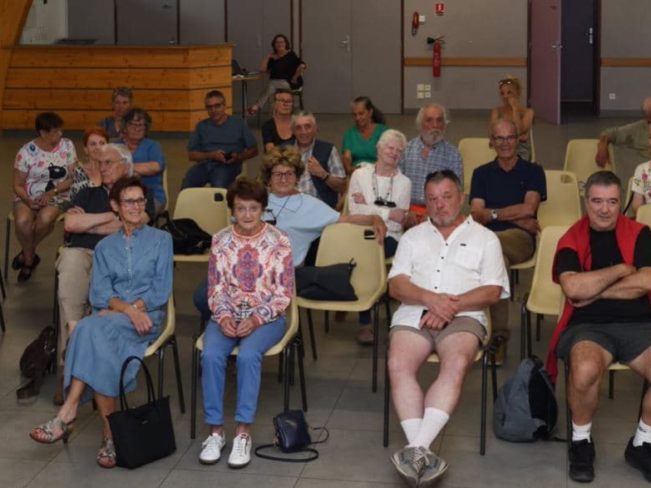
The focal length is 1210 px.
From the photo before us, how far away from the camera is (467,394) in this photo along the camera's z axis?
564 cm

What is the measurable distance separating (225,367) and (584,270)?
61.5 inches

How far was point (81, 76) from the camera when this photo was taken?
49.5 feet

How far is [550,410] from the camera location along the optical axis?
197 inches

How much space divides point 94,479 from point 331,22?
13.8 m

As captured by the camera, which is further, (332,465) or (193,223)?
(193,223)

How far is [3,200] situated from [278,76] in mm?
6292

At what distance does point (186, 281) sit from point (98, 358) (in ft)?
9.58

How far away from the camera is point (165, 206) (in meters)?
7.87

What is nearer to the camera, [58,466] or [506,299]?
[58,466]

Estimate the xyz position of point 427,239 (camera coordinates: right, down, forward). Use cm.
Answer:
(45, -2, 532)

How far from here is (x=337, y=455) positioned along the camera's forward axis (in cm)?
496

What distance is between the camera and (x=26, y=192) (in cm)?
777

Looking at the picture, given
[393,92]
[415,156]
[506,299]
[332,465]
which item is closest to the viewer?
[332,465]

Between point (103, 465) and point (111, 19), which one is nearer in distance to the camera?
point (103, 465)

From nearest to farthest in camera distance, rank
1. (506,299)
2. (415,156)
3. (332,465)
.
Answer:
1. (332,465)
2. (506,299)
3. (415,156)

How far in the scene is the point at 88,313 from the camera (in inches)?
224

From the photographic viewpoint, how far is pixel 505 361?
610cm

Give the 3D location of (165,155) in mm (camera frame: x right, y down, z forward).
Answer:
(-1766, -984, 13350)

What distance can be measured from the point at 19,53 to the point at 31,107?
691 millimetres

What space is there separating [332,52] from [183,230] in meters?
11.7

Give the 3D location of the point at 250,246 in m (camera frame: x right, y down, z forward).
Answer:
(-0.33, 0.01, 5.29)

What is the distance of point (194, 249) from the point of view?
659 cm
